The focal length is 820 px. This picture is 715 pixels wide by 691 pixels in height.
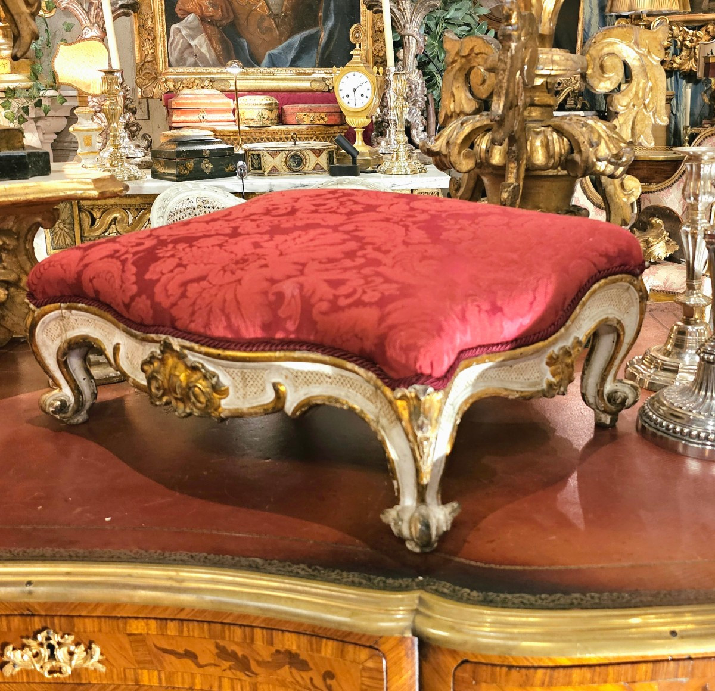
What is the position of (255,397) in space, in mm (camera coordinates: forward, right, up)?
(1021, -126, -65)

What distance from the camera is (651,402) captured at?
4.48 ft

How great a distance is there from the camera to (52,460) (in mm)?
1296

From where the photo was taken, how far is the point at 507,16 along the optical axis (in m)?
1.44

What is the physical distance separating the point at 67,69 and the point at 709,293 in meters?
2.12

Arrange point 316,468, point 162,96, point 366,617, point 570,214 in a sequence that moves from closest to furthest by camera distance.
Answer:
point 366,617 < point 316,468 < point 570,214 < point 162,96

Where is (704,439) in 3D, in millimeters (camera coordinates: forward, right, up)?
(1255, 530, -144)

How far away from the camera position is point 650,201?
2.83 m

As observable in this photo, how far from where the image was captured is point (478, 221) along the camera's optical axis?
1.19 m

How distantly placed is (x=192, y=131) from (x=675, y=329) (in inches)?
64.8

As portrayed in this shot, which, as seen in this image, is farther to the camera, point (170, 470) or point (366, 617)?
point (170, 470)

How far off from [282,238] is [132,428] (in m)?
0.51

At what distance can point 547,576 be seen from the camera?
3.08ft

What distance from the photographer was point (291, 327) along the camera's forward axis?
97cm

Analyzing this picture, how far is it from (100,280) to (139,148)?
1.99m

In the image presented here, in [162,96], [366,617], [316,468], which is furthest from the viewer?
[162,96]

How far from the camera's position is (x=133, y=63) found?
12.8 ft

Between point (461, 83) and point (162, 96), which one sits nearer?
point (461, 83)

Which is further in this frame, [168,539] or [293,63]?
[293,63]

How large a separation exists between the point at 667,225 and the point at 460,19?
1.37 m

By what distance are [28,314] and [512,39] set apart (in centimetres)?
93

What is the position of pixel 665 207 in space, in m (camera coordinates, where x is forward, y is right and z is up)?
(2.78, 1.04, 0.47)

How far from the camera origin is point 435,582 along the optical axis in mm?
931
